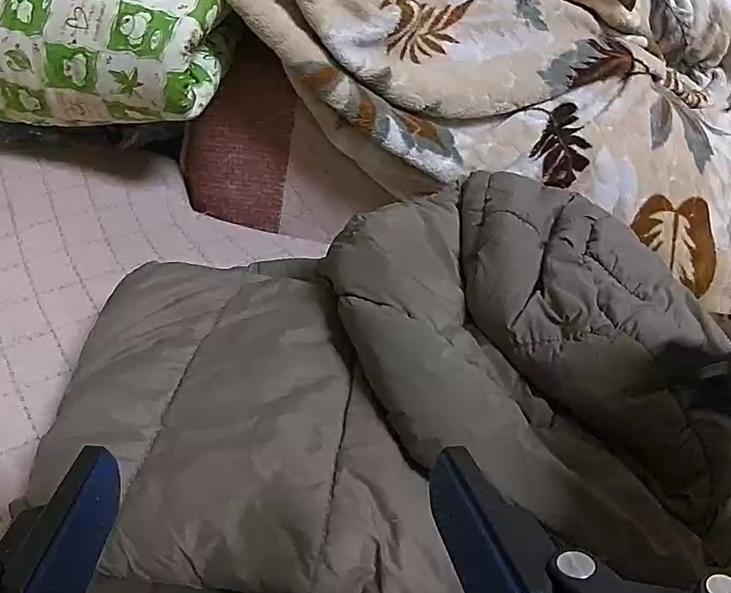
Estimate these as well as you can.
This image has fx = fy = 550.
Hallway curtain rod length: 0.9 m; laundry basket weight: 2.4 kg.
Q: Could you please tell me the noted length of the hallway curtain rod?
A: The hallway curtain rod is noted as 0.9 m long.
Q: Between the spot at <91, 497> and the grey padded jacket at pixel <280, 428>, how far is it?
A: 11.5 centimetres
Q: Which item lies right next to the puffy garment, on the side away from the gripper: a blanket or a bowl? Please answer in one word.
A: Blanket
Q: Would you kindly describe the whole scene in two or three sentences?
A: A puffy grey-brown padded garment lies in front of a gripper with two dark fingers. Behind it are a cream fleecy cover printed with leaves and a green and white patterned bundle. Everything rests on soft, pale pinkish fabric with stitched lines.
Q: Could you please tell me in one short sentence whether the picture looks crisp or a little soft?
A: The picture looks a little soft, with fine details smoothed over.
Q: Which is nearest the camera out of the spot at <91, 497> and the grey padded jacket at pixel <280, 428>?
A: The spot at <91, 497>
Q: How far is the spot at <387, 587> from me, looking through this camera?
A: 16.7 centimetres
